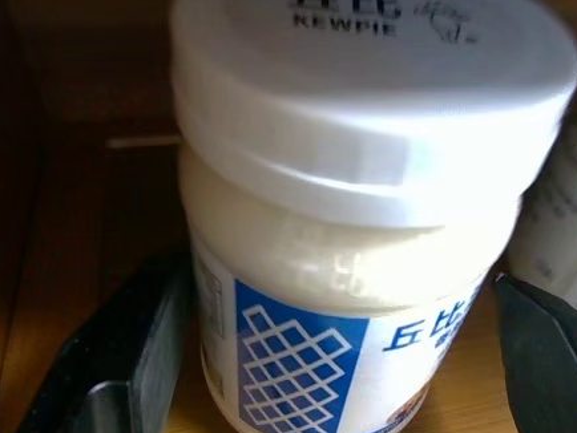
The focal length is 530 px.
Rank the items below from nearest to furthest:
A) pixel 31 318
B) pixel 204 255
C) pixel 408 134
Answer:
pixel 408 134, pixel 204 255, pixel 31 318

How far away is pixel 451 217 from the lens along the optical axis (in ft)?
0.22

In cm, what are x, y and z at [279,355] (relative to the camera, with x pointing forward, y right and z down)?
(8.7, -0.1, 2.3)

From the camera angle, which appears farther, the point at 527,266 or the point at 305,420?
the point at 527,266

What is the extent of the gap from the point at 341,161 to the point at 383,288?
22 mm

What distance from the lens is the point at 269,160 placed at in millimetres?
63

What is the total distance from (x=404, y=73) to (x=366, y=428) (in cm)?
7.3

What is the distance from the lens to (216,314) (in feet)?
0.30

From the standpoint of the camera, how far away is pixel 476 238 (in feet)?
0.24

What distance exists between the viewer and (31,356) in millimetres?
140

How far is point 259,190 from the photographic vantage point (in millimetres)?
67

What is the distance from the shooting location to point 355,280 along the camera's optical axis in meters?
0.07

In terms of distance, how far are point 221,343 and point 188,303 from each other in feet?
0.04

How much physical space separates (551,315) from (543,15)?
0.05m

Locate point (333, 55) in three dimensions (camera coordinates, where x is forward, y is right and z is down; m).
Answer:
(0.066, 0.006, -0.020)

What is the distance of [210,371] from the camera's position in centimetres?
11.2

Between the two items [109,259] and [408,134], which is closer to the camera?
[408,134]

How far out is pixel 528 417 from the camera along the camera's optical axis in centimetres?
9.0

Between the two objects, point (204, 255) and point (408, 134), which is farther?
point (204, 255)

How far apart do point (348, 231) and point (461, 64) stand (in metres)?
0.03

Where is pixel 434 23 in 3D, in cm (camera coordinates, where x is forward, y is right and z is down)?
(7.3, 2.0, -2.7)

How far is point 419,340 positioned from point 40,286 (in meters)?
0.12

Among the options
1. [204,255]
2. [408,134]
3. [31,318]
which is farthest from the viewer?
[31,318]
